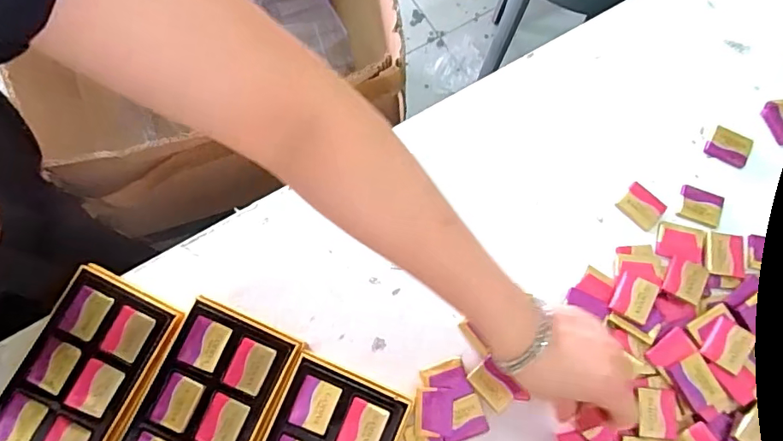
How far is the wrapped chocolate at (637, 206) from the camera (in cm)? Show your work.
Edge pixels: (625, 194), (658, 222)
Actual size ≈ 4.2 cm
Size in pixels = √((658 − 625)² + (222 − 194)²) = 43 px
Focal length ≈ 500 px
Distance from the camera = focal length × actual size ÷ size in pixels = 500 × 4.2 ÷ 43 = 48.8 cm
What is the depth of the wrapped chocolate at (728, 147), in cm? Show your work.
Edge pixels: (707, 140), (748, 158)
Actual size ≈ 4.4 cm
Size in pixels = √((748 − 707)² + (158 − 140)²) = 45 px
Distance from the camera = focal length × actual size ÷ size in pixels = 500 × 4.4 ÷ 45 = 48.9 cm
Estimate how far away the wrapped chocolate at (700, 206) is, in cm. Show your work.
Edge pixels: (680, 192), (723, 207)
Actual size ≈ 4.3 cm
Size in pixels = √((723 − 680)² + (207 − 192)²) = 46 px
Distance from the camera = focal length × actual size ÷ size in pixels = 500 × 4.3 ÷ 46 = 46.7 cm
